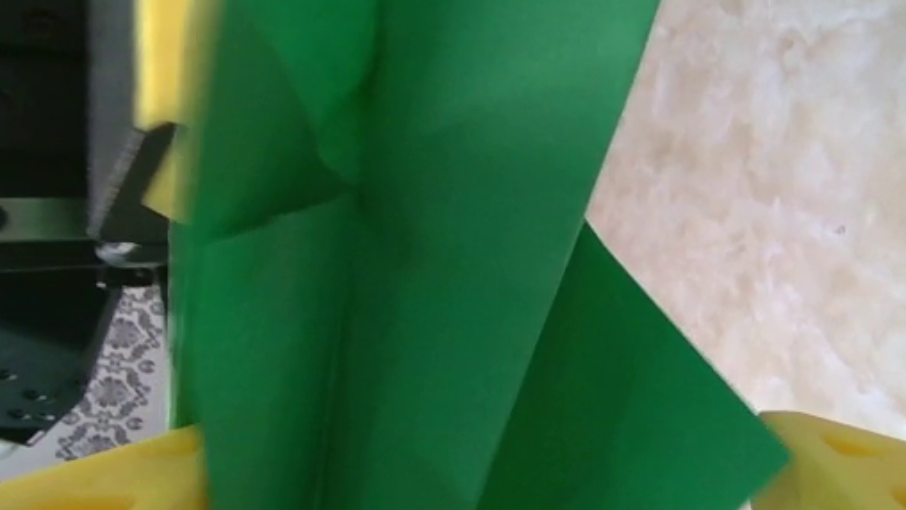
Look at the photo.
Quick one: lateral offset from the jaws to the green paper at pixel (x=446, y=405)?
0.8 centimeters left
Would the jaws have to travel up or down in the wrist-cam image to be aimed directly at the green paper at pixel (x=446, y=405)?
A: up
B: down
A
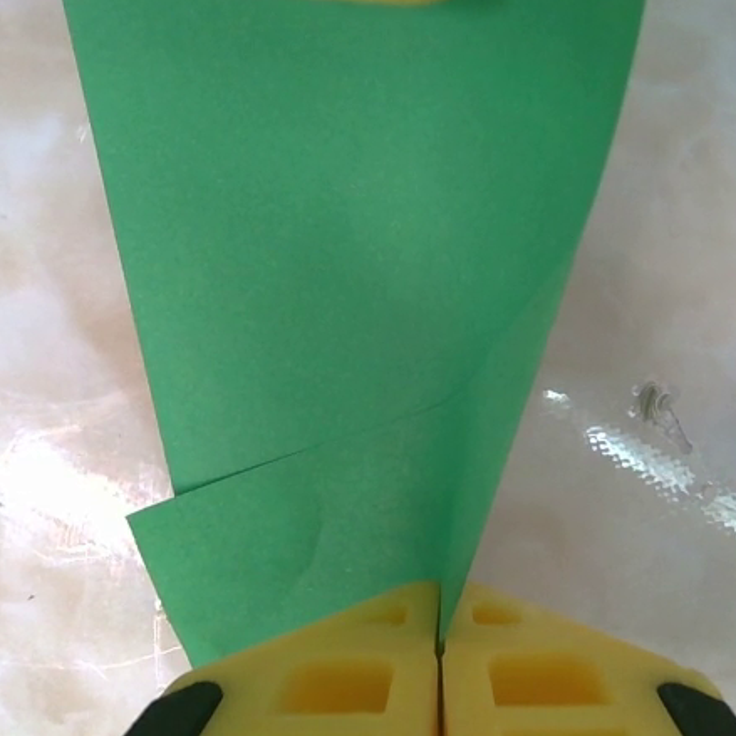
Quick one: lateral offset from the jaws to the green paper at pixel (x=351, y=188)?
1.3 centimeters left
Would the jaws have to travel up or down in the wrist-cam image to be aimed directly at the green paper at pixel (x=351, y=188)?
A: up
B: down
A
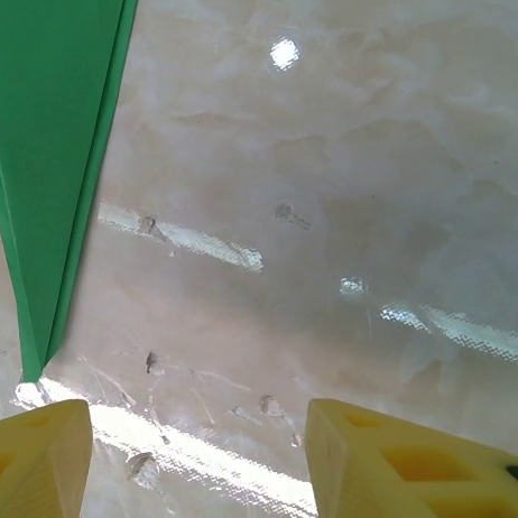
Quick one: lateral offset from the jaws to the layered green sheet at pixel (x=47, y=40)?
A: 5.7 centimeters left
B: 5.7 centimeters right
A
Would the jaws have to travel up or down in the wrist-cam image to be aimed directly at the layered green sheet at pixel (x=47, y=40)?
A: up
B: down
A
